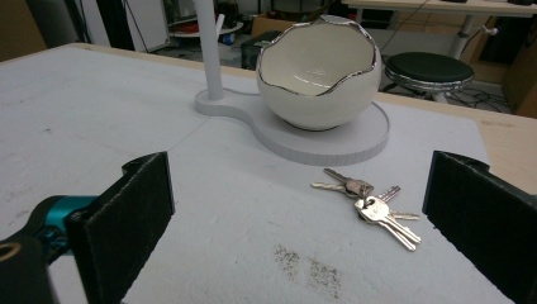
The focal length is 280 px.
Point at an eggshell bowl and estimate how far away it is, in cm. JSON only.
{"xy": [321, 72], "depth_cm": 34.6}
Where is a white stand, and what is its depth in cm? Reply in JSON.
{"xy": [353, 143], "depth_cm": 29.7}
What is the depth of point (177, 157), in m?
0.29
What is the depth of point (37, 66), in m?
0.51
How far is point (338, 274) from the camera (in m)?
0.19
